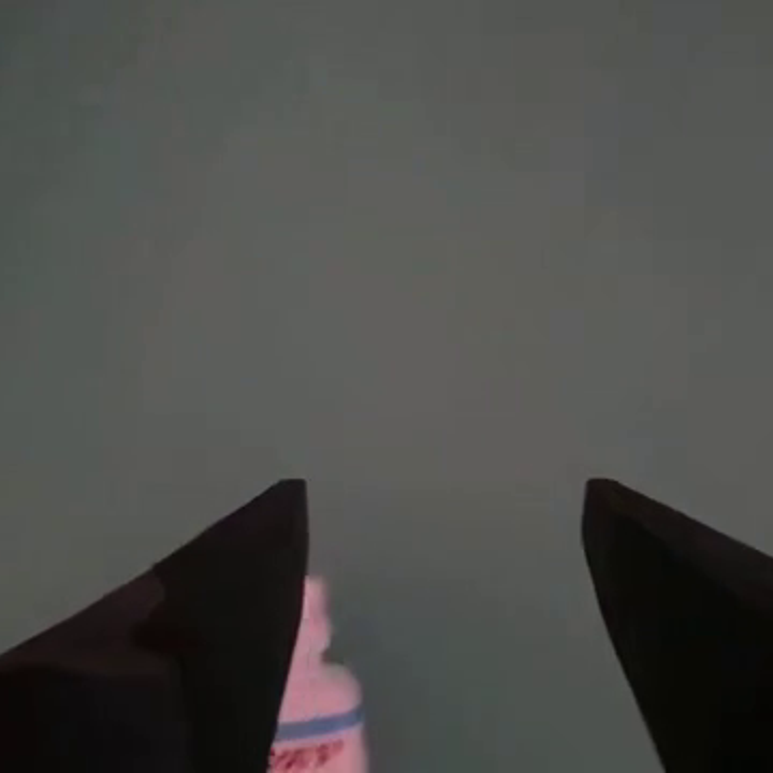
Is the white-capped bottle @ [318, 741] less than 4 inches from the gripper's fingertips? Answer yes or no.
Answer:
yes
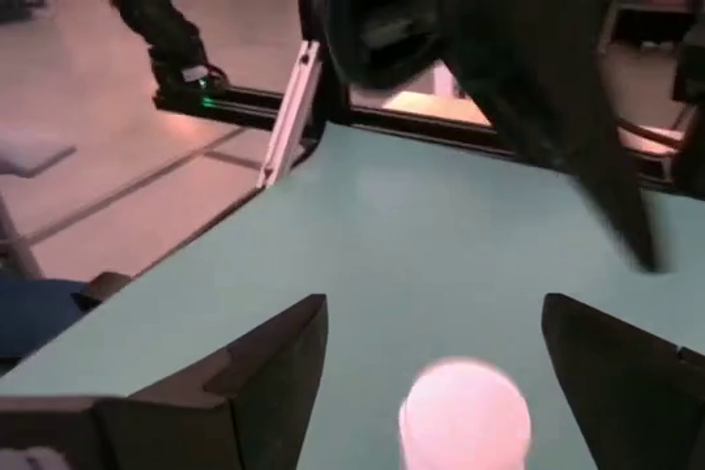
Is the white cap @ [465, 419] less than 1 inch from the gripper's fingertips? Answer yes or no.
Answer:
no
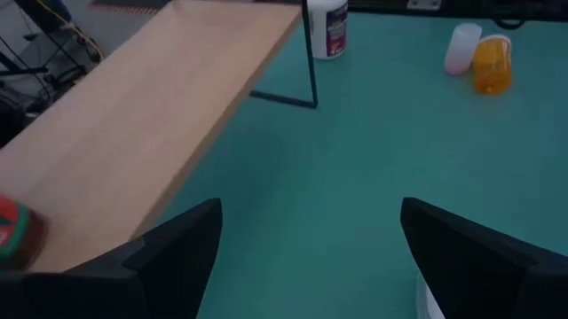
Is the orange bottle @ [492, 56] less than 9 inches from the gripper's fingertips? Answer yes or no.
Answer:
no
